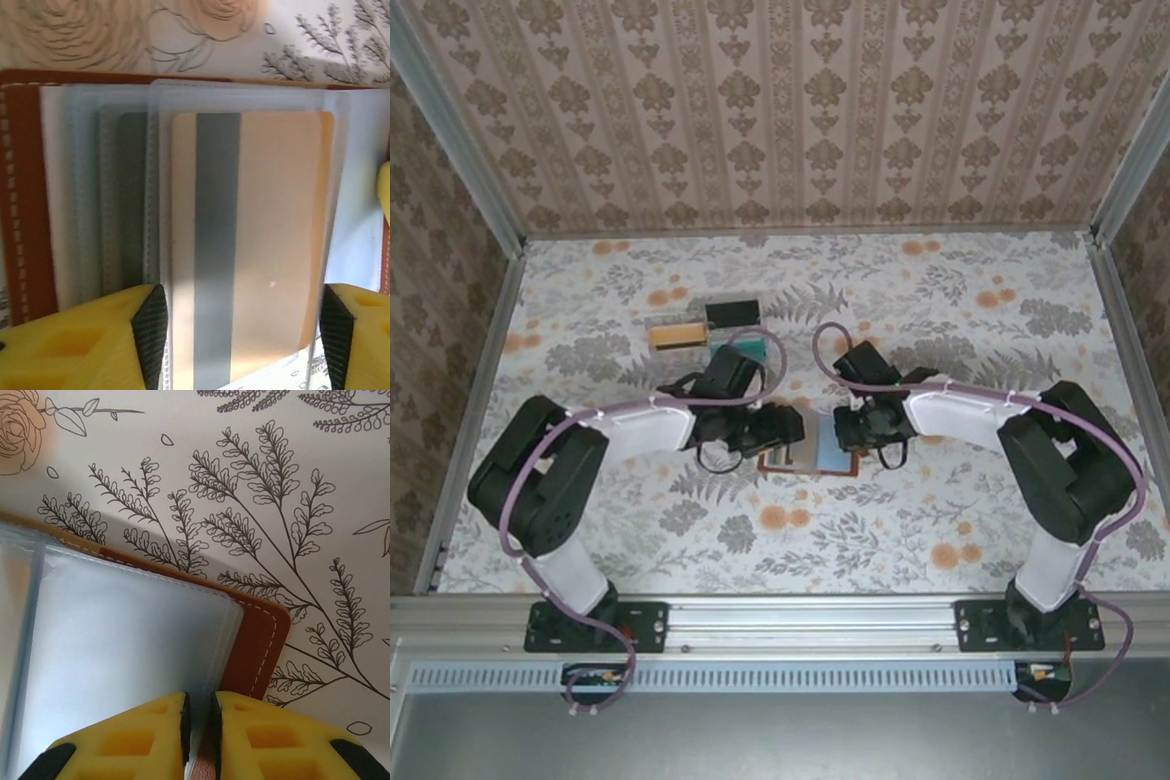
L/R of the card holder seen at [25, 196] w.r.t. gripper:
left
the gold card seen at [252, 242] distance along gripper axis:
1.6 centimetres
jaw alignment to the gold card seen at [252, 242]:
0.3 centimetres to the right, then 0.7 centimetres up
